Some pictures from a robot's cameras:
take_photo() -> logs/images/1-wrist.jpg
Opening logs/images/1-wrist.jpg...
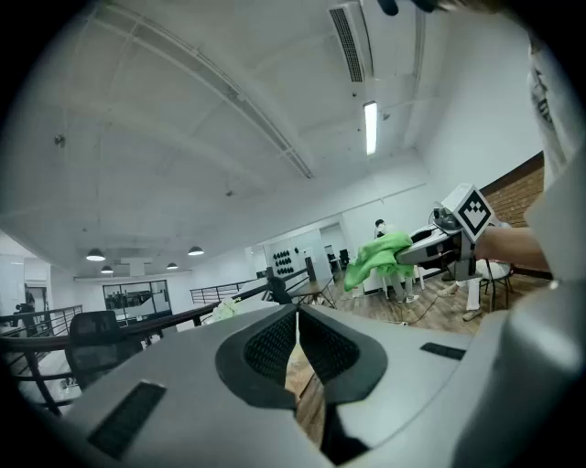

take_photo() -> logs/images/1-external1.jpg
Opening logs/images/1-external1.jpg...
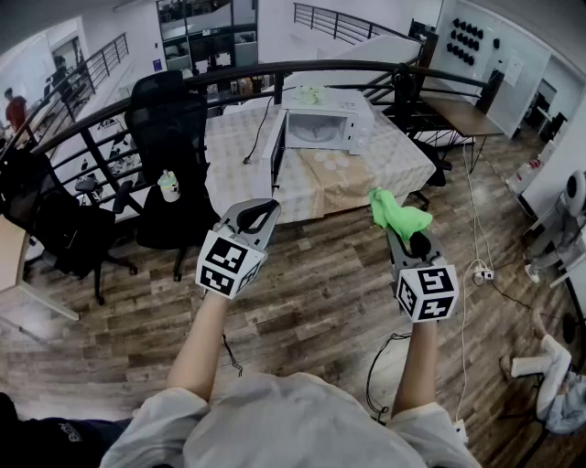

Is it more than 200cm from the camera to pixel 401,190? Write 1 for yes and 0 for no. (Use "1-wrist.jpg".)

1

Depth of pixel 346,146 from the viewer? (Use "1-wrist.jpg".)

289cm

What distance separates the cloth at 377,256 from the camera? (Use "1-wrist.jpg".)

23cm

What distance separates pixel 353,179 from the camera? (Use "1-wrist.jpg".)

336cm

